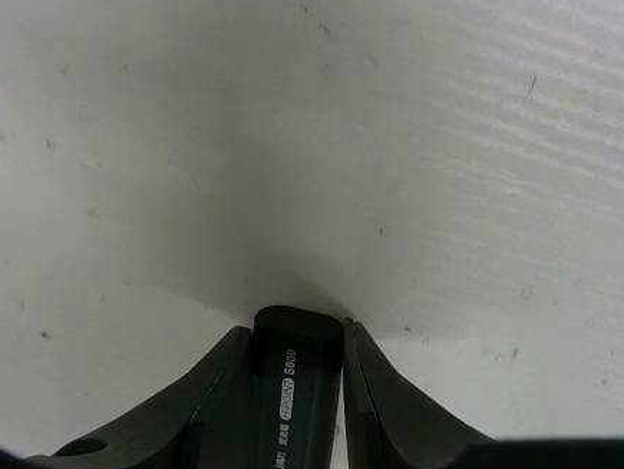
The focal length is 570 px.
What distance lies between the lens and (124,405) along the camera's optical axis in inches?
6.98

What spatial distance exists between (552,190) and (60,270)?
0.129m

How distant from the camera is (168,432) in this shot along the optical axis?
78 mm

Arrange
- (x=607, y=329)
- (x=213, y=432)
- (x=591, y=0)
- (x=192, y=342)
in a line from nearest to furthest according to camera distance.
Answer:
(x=213, y=432), (x=591, y=0), (x=607, y=329), (x=192, y=342)

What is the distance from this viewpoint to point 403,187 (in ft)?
0.429

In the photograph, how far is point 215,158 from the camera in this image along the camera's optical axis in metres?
0.136

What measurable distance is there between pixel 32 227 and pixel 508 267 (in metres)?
0.124

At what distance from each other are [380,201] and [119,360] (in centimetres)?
9.4

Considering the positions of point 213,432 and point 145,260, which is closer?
point 213,432

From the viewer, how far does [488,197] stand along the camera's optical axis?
128mm

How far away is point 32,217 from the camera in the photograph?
0.152 m

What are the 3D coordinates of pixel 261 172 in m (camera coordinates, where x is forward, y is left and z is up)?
(0.135, 0.012, 0.014)

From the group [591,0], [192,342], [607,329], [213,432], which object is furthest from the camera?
[192,342]

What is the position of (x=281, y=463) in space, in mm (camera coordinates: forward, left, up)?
(150, 8, -62)

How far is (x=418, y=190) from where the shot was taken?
0.428 feet

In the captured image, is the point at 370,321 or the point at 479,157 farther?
the point at 370,321

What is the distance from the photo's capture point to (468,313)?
0.142 metres

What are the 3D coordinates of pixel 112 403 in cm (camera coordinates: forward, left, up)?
(17.8, 6.3, -5.4)

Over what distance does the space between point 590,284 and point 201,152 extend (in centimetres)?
9.8

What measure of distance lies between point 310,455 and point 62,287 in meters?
0.084

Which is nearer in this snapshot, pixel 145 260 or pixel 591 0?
pixel 591 0

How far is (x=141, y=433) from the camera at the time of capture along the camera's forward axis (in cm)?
7.7

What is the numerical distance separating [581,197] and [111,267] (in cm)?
11.9
